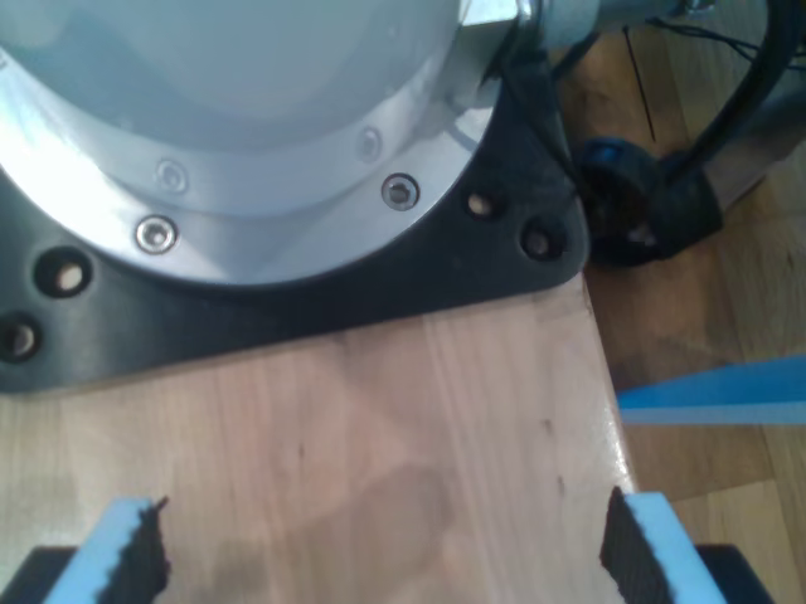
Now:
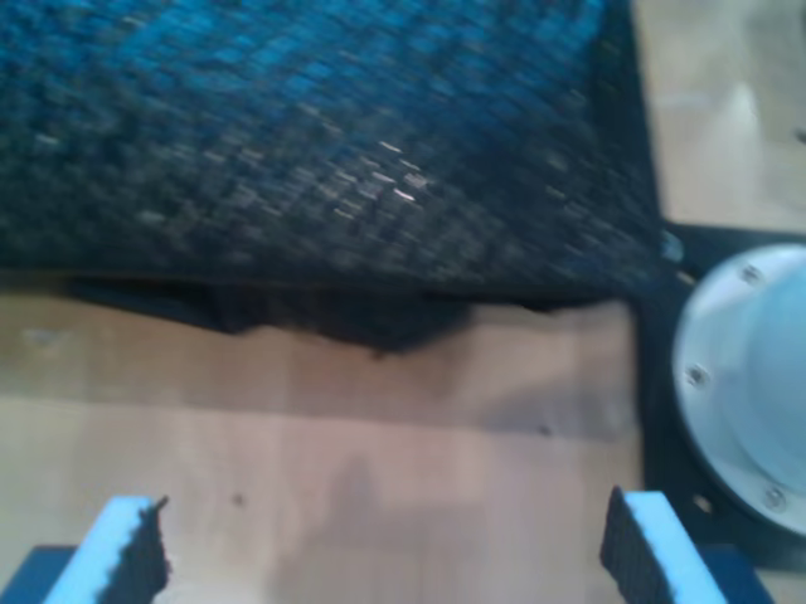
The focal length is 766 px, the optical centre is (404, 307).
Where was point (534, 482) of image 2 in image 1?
out of view
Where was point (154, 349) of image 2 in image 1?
out of view
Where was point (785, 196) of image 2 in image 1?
out of view
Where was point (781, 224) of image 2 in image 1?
out of view
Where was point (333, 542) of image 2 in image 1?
out of view
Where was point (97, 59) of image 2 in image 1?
out of view
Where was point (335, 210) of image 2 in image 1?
out of view
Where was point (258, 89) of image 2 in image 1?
out of view
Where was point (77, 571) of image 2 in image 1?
on the gripper
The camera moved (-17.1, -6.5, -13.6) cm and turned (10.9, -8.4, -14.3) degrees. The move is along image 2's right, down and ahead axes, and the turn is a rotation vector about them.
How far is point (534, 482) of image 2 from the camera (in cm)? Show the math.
In image 1: out of view, so can't triangulate
Estimated depth ≈ 31.8 cm
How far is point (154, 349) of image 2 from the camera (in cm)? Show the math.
In image 1: out of view, so can't triangulate
Estimated depth ≈ 32.9 cm
